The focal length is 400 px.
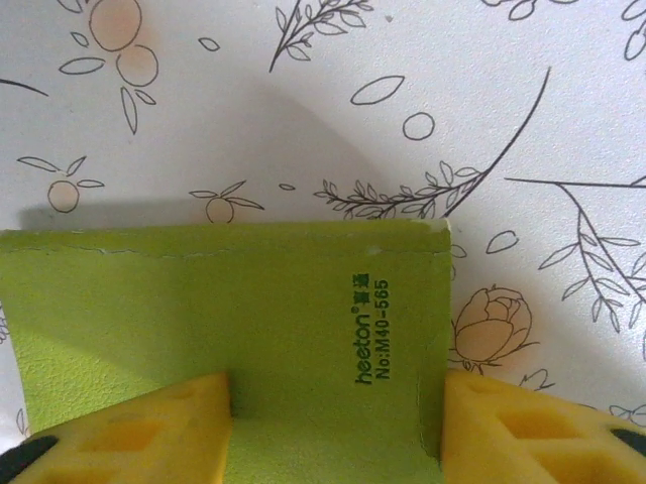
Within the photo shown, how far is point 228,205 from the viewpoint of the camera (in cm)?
8.9

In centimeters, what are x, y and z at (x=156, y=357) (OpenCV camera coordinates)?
(-4.0, 2.7, 9.3)

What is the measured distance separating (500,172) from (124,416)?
3.38 inches

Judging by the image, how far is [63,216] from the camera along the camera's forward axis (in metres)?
0.10

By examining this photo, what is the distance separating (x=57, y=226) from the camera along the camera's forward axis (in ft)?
0.32

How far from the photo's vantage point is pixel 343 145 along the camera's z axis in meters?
0.08

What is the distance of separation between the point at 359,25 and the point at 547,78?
38mm

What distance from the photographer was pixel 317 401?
8.9cm

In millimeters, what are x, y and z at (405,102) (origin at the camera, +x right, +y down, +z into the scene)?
(16, -28, 79)

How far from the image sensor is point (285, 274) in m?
0.08

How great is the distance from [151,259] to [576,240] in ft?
0.30

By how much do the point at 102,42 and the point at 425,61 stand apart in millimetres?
69

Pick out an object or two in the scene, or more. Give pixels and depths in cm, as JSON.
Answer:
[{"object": "green notebook", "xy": [233, 342], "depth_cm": 8.9}]

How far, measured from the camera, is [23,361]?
0.326 feet

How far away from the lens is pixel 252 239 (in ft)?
0.28
